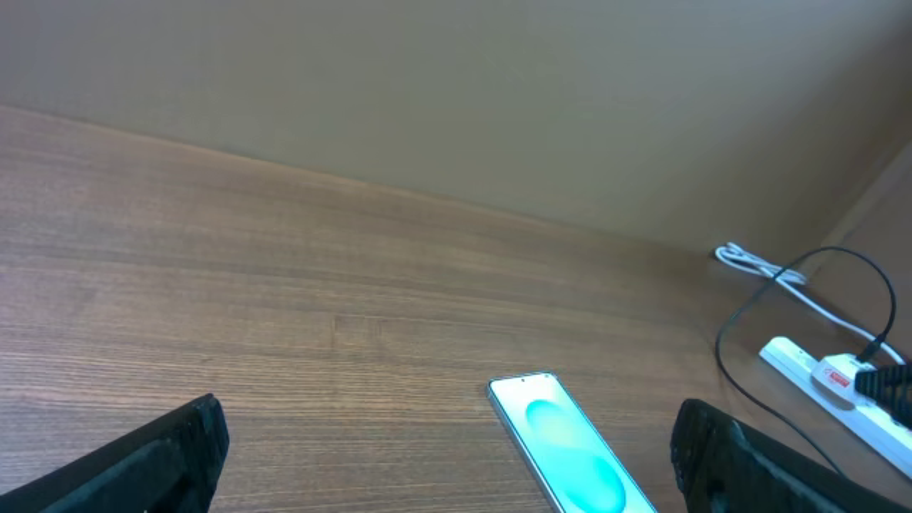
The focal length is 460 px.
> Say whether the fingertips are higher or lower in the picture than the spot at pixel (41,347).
lower
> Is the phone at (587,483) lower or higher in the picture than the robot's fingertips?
lower
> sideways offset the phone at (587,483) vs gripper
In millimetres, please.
right: 89
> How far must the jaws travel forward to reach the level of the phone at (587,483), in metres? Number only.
0.140
